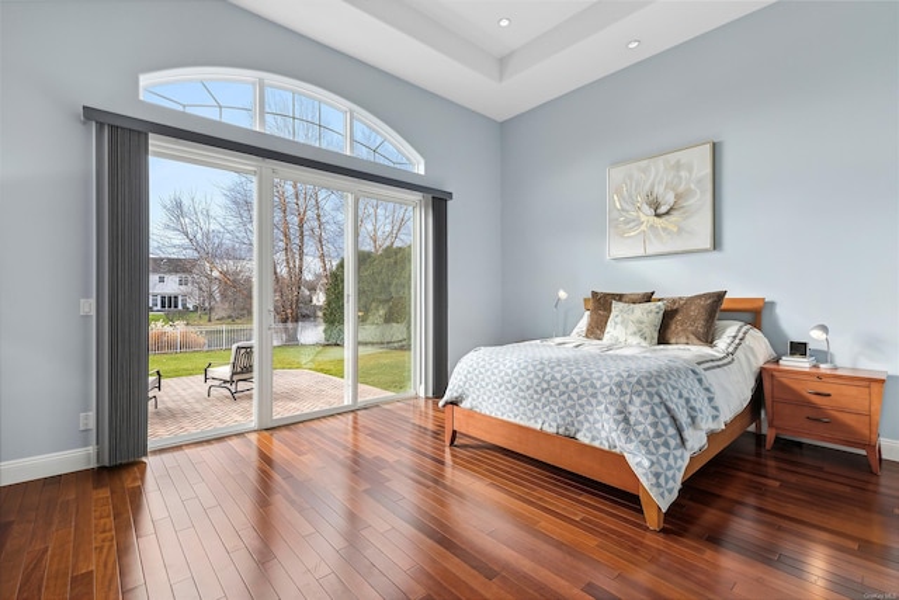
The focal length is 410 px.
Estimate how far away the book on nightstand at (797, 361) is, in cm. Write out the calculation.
Edge pixels: (778, 361), (816, 362)
Physical size ≈ 26.9 cm
Size in pixels = √((816 - 778)² + (362 - 361)²) = 38 px
Distance from the camera = focal length · physical size / size in pixels = 410 · 26.9 / 38 = 290.2 cm
